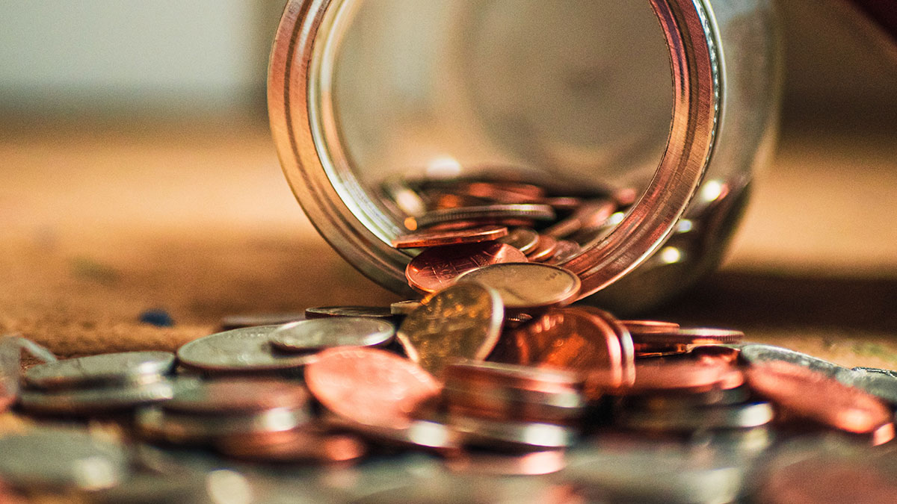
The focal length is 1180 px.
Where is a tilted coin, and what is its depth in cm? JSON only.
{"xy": [96, 398], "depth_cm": 16.1}
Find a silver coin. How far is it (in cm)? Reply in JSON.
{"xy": [215, 424], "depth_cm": 15.1}
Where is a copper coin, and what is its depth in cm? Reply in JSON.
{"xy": [238, 396], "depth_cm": 15.5}
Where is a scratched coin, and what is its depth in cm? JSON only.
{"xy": [102, 369], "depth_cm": 16.7}
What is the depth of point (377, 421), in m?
0.155
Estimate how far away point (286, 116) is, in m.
0.208
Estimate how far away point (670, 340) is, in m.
0.175
